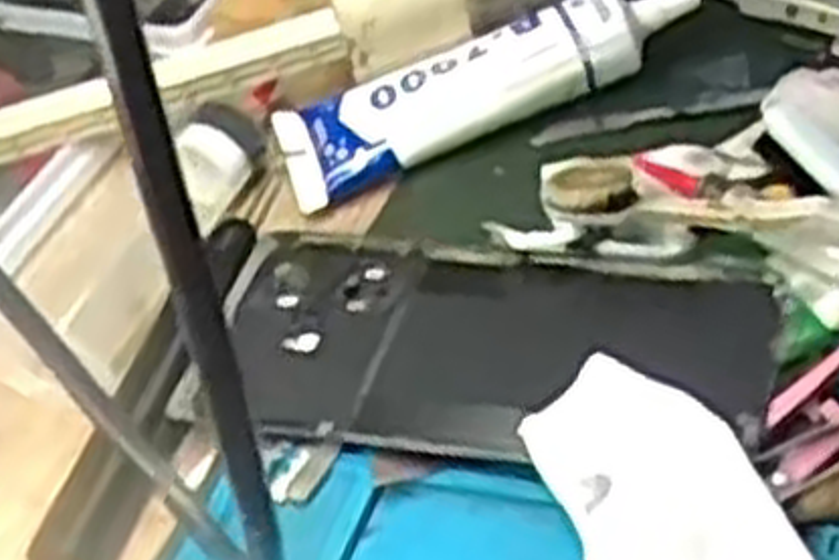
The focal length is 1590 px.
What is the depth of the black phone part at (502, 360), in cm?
42.1
